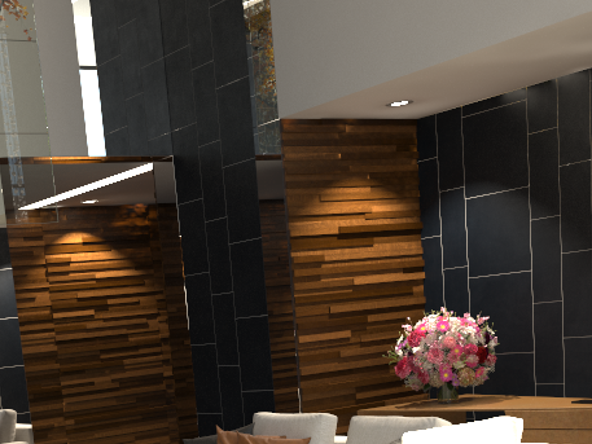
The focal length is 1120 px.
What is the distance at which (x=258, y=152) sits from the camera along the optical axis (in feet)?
28.2

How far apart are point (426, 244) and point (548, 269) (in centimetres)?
116

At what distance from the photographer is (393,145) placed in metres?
9.04

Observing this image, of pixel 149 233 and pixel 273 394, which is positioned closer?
pixel 273 394

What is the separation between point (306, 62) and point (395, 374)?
7.75ft

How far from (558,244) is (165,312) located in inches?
220

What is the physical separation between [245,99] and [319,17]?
0.91 m

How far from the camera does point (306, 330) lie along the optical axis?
27.4 feet

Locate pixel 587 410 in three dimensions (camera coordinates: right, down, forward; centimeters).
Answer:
(175, 112, 691)

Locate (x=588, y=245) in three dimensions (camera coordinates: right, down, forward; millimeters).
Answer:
(1918, 190, 7965)

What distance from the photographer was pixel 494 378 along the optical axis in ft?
28.0

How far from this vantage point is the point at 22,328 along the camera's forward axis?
455 inches

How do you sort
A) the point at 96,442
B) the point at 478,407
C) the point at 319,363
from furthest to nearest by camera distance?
the point at 96,442, the point at 319,363, the point at 478,407

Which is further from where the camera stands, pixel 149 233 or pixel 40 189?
pixel 149 233

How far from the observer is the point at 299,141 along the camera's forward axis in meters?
8.48

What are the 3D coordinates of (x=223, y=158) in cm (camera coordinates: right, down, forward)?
(-55, -46, 892)

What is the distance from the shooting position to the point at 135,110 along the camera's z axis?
928 centimetres

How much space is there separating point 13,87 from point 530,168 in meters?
3.53

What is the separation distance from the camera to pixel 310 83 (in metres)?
8.14

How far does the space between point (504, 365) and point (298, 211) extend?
1.87m

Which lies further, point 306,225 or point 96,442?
point 96,442

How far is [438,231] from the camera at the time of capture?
29.5 ft

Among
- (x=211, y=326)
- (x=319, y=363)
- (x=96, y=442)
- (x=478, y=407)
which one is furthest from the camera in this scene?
(x=96, y=442)
